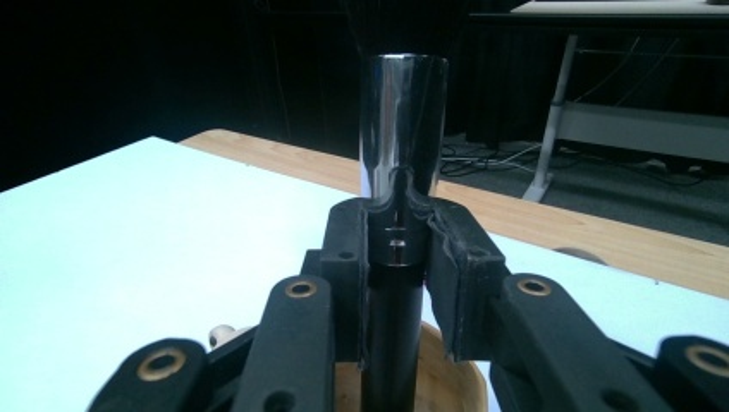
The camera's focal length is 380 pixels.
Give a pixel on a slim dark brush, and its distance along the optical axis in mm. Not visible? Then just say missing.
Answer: (399,172), 85 mm
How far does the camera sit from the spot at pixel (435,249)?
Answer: The depth of the spot at pixel (435,249) is 87 mm.
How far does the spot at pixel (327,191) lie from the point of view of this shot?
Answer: The z-distance from the camera to the spot at pixel (327,191) is 384 mm.
